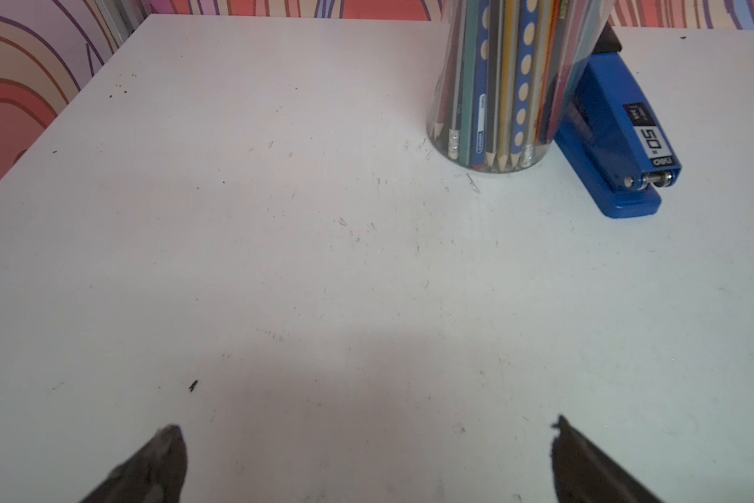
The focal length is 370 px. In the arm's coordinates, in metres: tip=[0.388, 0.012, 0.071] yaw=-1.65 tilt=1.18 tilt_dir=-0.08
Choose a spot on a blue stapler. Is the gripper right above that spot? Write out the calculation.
Blue stapler: pixel (617, 142)
Going straight down, the gripper lands at: (362, 489)
Gap right in the picture ≈ 0.144 m
Gap up in the picture ≈ 0.151 m
Picture right, in the arm's axes = (cos(yaw), sin(yaw)) = (cos(-1.65), sin(-1.65)) = (-0.079, -0.997)
Picture up, in the arm's axes = (-sin(yaw), cos(yaw)) = (0.997, -0.079)
Move = gap right * picture right + gap up * picture up = 0.144 * (-0.079, -0.997) + 0.151 * (0.997, -0.079) = (0.139, -0.155) m
Target = tip + move = (0.388, 0.012) + (0.139, -0.155) = (0.527, -0.143) m
Length of the move = sqrt(0.139^2 + (-0.155)^2) = 0.208 m
Lined up (within 0.02 m)? 0.208 >= 0.02, so no
